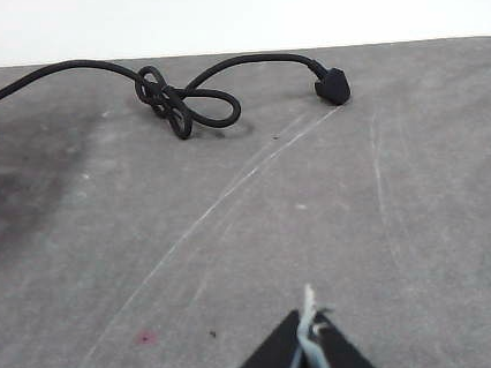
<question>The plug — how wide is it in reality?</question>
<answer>1.4 inches</answer>
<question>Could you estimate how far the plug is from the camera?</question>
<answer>21.6 inches</answer>
